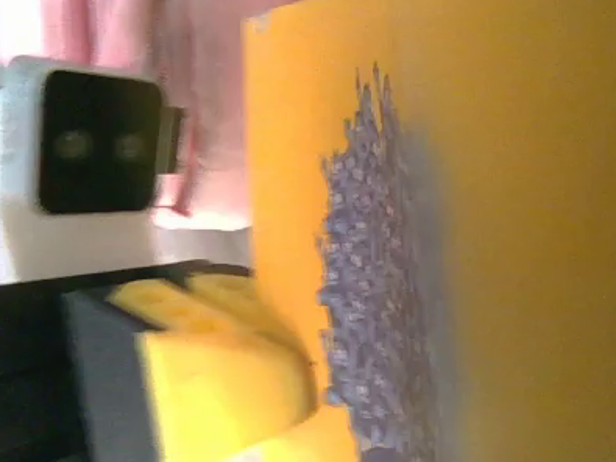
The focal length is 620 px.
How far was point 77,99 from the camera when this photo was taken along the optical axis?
182mm

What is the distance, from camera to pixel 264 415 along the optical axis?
13.1cm

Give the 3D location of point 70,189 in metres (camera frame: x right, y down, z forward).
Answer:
(-0.069, -0.012, 0.186)

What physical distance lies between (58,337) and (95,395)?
0.029m

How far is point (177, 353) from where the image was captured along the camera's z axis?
0.133 m

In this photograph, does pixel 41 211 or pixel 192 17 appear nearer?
pixel 41 211

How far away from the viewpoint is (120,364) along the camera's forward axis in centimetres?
14.2

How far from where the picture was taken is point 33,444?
0.544 feet

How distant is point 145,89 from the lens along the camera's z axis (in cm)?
19.4

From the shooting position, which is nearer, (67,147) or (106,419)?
(106,419)

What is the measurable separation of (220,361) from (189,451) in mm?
20

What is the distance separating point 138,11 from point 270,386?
0.147m

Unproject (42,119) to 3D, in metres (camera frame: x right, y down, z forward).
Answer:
(-0.073, -0.031, 0.177)

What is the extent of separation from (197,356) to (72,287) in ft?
0.209

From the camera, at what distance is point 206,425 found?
130 millimetres

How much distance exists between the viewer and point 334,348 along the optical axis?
0.128m

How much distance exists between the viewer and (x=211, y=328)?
0.144 meters

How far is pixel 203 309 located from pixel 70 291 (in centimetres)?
4.6

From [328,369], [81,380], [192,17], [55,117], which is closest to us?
[328,369]

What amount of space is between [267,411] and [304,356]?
14mm

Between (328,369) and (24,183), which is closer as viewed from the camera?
(328,369)

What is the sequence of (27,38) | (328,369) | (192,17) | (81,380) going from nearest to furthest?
(328,369) → (81,380) → (192,17) → (27,38)

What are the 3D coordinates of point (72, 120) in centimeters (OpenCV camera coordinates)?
(-6.7, -3.1, 18.2)
